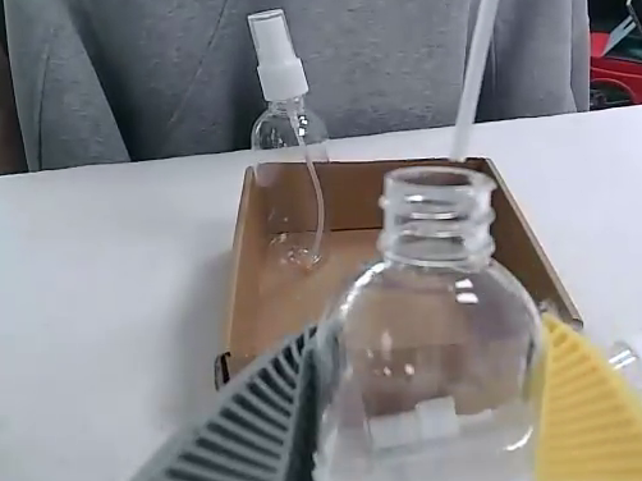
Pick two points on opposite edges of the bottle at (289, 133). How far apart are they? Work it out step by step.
Actual size: about 15.2 cm
Edge pixels: (286, 25), (293, 264)
Apparent size = sqrt((293 - 286)^2 + (264 - 25)^2) = 239 px
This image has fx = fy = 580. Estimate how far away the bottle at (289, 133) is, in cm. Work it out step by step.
Distance = focal length * actual size / apparent size = 580 * 15.2 / 239 = 36.9 cm
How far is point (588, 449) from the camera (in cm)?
11.5
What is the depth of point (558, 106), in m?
0.665
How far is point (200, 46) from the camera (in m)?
0.546
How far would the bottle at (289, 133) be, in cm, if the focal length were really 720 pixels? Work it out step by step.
Distance = focal length * actual size / apparent size = 720 * 15.2 / 239 = 45.8 cm
